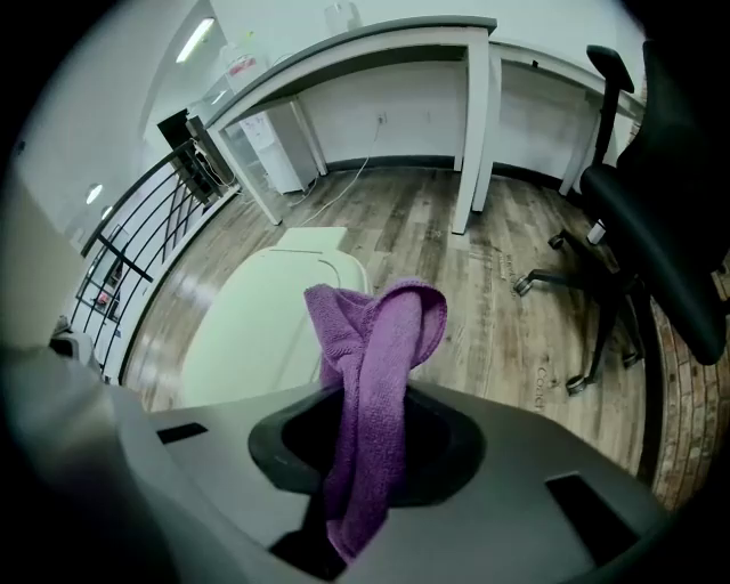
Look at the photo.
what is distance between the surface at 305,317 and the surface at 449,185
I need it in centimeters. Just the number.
116.0
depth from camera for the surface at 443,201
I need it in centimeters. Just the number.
82.4
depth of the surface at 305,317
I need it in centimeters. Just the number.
14.6
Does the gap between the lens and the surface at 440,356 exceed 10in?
Yes
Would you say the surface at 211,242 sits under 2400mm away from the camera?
Yes
